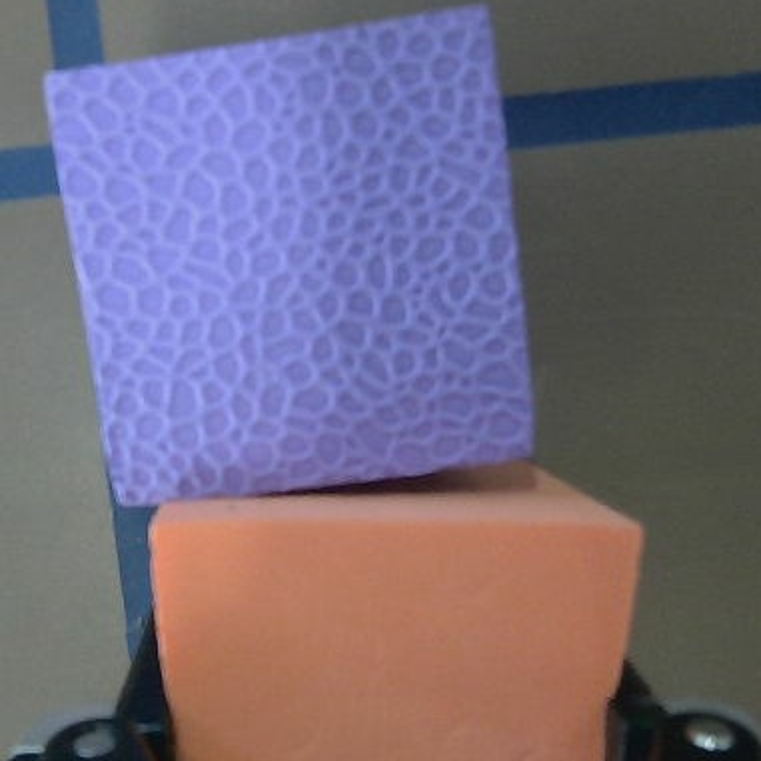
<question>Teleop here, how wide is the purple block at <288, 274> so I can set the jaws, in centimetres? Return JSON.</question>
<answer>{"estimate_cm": 5.5}</answer>
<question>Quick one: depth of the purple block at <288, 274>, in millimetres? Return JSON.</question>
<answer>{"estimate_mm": 118}</answer>
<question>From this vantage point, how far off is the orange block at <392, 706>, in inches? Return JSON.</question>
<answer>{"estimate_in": 4.7}</answer>
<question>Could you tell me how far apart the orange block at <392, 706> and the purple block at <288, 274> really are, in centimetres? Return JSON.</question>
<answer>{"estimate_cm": 5.6}</answer>
